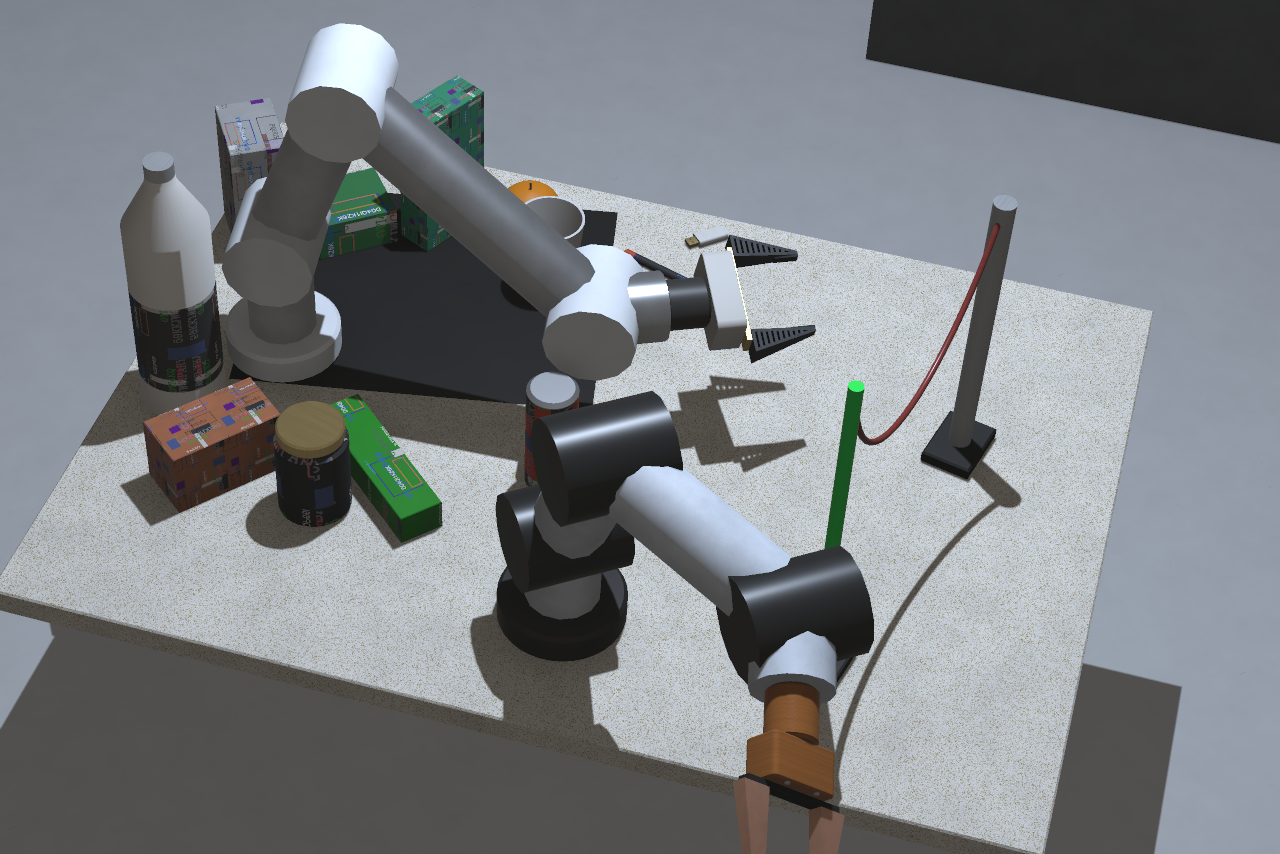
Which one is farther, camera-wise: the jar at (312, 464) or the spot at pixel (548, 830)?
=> The spot at pixel (548, 830).
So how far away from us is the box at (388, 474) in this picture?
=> 2.56 m.
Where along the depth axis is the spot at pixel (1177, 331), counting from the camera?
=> 3.76 m.
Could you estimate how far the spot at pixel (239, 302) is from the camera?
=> 2.73 m.
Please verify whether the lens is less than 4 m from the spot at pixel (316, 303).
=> Yes.
